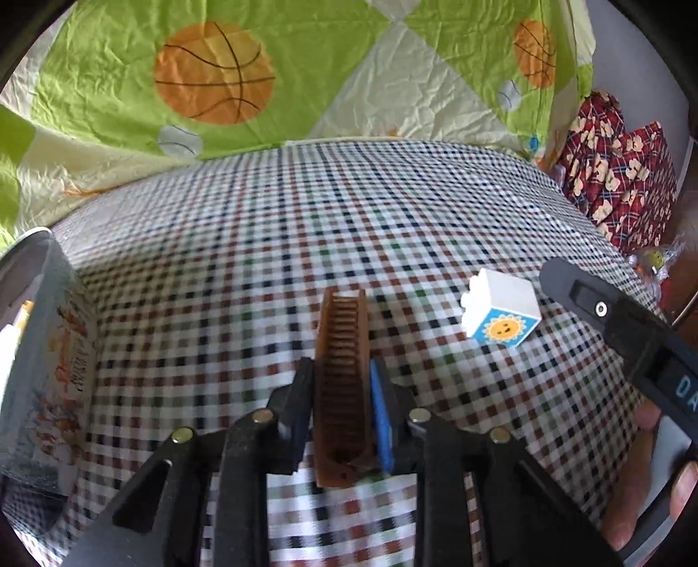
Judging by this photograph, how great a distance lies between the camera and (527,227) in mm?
245

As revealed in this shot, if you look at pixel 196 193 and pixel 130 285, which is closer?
pixel 130 285

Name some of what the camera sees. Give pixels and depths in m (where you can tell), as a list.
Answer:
- checked cloth [262, 262]: 0.181 m
- round metal tin [44, 349]
- brown comb [343, 345]: 0.123 m

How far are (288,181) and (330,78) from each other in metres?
0.17

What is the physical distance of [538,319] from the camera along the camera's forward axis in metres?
0.12

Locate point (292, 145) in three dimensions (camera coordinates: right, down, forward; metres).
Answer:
(-0.071, -0.222, 0.338)

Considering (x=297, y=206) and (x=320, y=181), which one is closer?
(x=297, y=206)

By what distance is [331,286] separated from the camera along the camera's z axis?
0.555ft

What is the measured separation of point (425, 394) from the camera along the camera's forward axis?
0.408 feet

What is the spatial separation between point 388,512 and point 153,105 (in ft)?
1.45

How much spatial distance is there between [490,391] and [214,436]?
135 millimetres

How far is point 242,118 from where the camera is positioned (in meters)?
0.28

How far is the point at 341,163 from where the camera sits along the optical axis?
0.971 feet

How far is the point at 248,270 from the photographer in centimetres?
17.5

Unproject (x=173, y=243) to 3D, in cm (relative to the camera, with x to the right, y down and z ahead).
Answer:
(-14.4, -4.7, 19.4)

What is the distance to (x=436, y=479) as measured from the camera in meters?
0.05

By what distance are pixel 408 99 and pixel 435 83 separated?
0.182 feet

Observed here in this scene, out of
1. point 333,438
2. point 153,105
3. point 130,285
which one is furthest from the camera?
point 153,105
